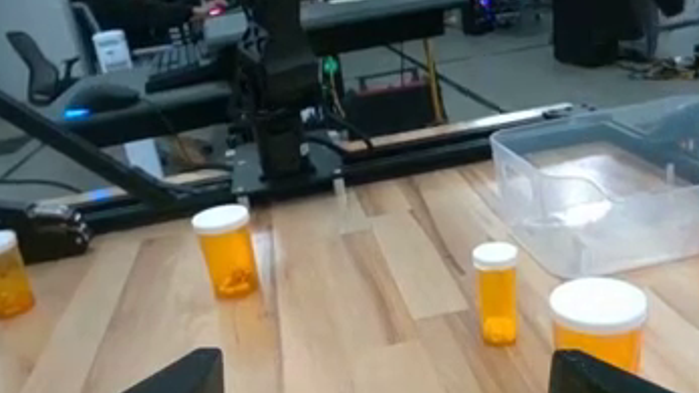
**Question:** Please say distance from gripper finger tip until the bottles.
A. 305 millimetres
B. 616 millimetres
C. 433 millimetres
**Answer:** C.

